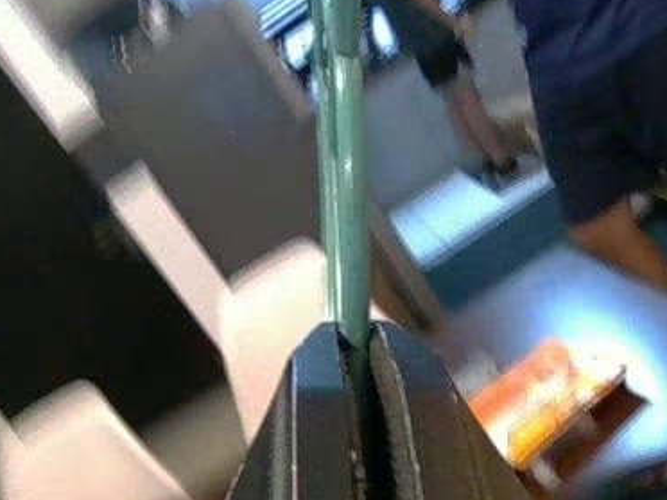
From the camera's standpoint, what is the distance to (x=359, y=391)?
3.90 inches

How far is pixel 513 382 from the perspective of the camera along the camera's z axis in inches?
24.81

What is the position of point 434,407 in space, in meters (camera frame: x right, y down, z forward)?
(0.011, 0.018, 0.084)

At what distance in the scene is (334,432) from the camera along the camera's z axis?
79mm

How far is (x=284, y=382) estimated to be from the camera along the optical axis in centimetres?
9.1

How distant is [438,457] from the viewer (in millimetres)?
77

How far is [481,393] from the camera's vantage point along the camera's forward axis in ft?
2.128

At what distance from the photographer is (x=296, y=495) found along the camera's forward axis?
72 mm

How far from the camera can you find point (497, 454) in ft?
0.267

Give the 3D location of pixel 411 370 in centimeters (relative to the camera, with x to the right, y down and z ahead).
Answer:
(0.9, 1.5, 9.1)

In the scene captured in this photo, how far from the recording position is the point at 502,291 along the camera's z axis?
84.6cm

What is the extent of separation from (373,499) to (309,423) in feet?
0.044

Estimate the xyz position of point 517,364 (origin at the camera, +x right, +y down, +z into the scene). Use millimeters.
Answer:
(165, 104, 665)

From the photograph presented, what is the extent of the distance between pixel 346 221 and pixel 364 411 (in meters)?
0.027
